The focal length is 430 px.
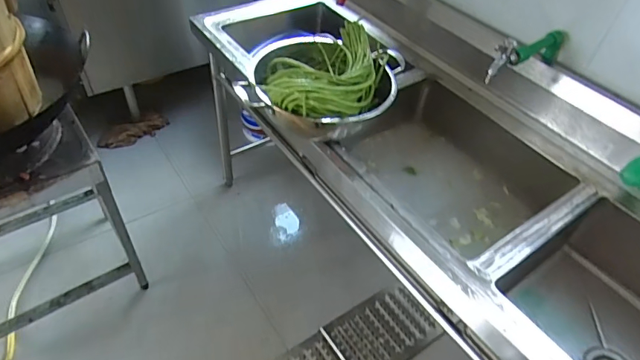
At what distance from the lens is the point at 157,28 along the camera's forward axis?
1.896 m

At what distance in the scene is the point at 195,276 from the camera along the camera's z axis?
4.904 ft

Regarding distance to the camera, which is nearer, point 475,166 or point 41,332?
point 475,166

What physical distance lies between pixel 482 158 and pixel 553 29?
351 millimetres

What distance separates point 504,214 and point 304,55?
630mm

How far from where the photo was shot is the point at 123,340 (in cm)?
134.7

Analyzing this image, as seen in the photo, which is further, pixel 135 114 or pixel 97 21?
pixel 135 114

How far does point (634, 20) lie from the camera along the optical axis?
87.4cm

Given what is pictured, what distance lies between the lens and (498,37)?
110.8cm

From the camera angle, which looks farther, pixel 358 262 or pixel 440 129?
pixel 358 262

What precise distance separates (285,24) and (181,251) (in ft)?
2.908

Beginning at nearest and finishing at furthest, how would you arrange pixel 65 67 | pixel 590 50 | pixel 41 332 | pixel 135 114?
pixel 590 50 → pixel 65 67 → pixel 41 332 → pixel 135 114

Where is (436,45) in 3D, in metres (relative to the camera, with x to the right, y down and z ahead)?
(0.339, -0.391, 1.252)

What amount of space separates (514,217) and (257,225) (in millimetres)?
1047

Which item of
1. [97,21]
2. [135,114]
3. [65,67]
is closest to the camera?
[65,67]

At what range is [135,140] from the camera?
6.324 ft

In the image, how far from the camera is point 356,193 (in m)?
0.901

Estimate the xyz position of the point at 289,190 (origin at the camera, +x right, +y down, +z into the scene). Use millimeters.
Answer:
(-131, 46, 1825)

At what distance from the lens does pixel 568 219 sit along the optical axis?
2.891 feet

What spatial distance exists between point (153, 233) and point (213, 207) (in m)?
0.250

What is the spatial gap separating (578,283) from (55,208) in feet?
5.361

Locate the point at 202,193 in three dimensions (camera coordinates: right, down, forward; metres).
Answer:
(-0.493, 0.054, 1.796)

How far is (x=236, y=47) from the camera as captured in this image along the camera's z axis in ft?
3.958
